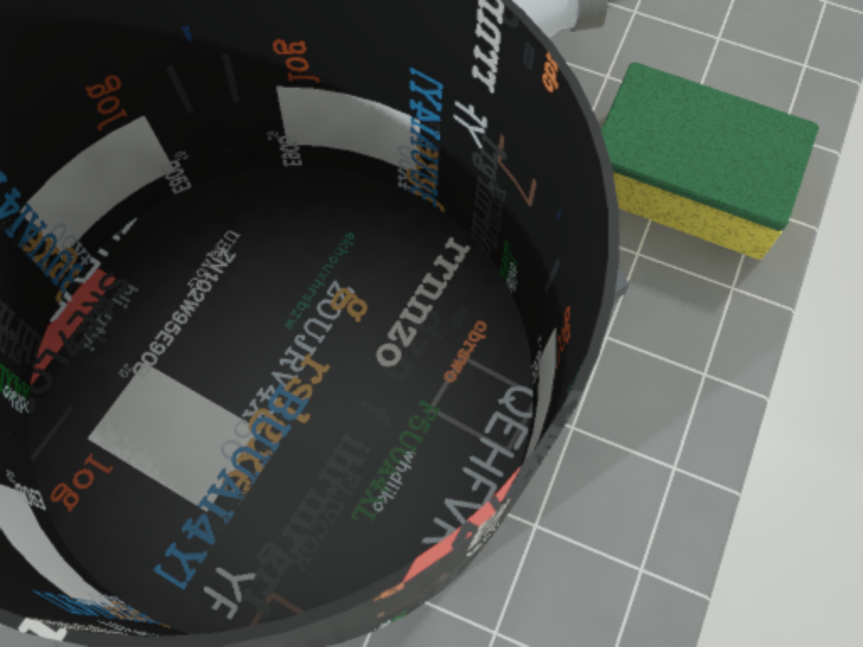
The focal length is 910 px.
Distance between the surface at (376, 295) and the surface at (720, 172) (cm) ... 15 cm
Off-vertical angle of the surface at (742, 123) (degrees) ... 90 degrees
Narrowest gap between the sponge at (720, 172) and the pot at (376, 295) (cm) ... 5 cm
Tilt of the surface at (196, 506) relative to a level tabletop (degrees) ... 0 degrees
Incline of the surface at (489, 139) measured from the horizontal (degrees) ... 87 degrees
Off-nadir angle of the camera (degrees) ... 23 degrees
